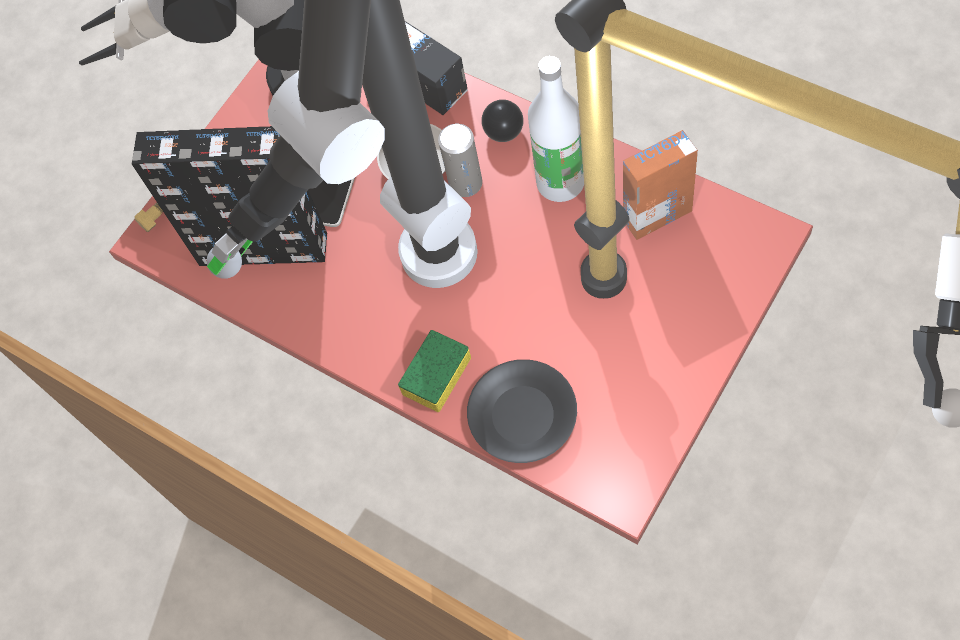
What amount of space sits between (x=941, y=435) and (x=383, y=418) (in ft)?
3.862

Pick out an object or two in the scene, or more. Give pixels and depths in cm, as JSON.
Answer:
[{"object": "plate", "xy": [522, 411], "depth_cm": 181.3}, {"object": "can", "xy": [460, 159], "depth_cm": 187.6}]

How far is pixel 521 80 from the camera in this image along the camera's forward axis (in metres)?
3.099

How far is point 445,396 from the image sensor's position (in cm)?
182.3

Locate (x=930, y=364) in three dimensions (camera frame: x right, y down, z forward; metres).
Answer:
(0.483, 0.048, 1.351)

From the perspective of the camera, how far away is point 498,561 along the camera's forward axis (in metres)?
2.598

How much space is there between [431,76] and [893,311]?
1291 mm

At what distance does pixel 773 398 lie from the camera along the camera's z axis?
2.684m

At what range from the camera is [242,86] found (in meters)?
2.117

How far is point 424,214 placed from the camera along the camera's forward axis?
5.754 ft

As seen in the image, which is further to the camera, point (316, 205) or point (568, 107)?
point (316, 205)

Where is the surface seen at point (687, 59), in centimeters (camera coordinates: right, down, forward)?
(21.8, -27.4, 132.5)

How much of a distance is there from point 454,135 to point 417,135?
28.1 centimetres

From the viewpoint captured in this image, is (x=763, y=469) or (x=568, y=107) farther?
(x=763, y=469)

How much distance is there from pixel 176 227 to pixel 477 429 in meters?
0.538

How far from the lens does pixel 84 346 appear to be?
2.915 meters

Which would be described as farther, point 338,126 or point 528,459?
point 528,459

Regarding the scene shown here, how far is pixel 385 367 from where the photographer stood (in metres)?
1.870
